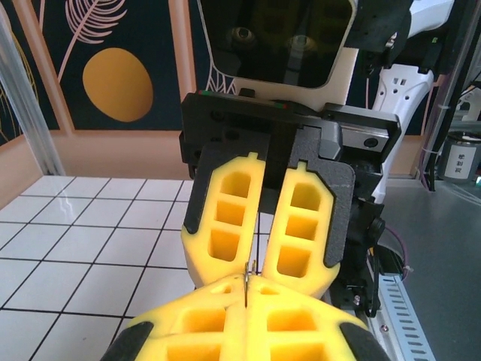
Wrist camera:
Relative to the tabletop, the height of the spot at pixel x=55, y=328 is zero centimetres.
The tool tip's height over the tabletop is thirty-three centimetres.
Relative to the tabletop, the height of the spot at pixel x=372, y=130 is thirty-six centimetres.
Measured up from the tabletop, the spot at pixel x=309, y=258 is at thirty-three centimetres.
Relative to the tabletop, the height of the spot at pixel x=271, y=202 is thirty-one centimetres.
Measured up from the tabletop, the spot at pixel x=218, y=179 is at thirty-five centimetres.
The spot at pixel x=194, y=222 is thirty-four centimetres above the tabletop.
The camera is forty-one centimetres above the tabletop.
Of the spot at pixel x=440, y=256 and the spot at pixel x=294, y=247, the spot at pixel x=440, y=256 is lower.
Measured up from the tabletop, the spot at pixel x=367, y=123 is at thirty-six centimetres.
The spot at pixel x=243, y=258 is thirty-three centimetres above the tabletop.
